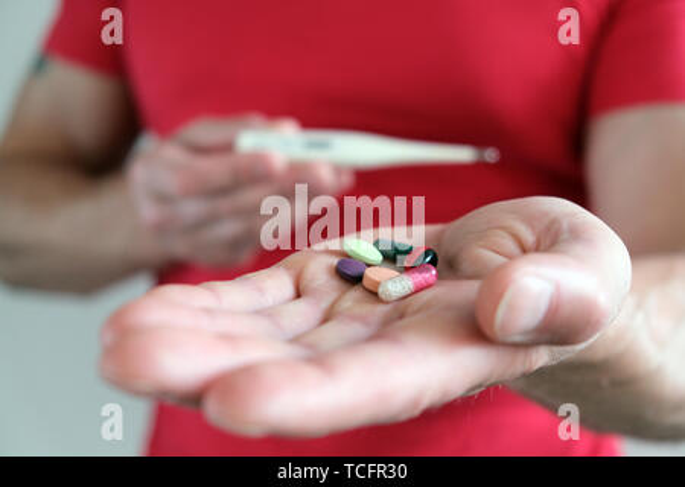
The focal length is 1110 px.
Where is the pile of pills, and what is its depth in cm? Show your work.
Location: (388, 276)
Edge pixels: (338, 261), (436, 273)
Apparent span = √((436 - 338)² + (273 - 261)²) = 99 px
Actual span ≈ 3.3 cm
Distance from the camera = focal length · actual span / apparent span = 1110 · 3.3 / 99 = 37.0 cm
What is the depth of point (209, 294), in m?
0.318
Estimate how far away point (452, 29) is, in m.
0.495
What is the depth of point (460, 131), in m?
0.505
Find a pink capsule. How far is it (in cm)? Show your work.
Location: (408, 283)
Edge pixels: (378, 294), (436, 271)
Apparent span = √((436 - 378)² + (294 - 271)²) = 62 px
Actual span ≈ 2.0 cm
Distance from the camera = focal length · actual span / apparent span = 1110 · 2.0 / 62 = 35.8 cm
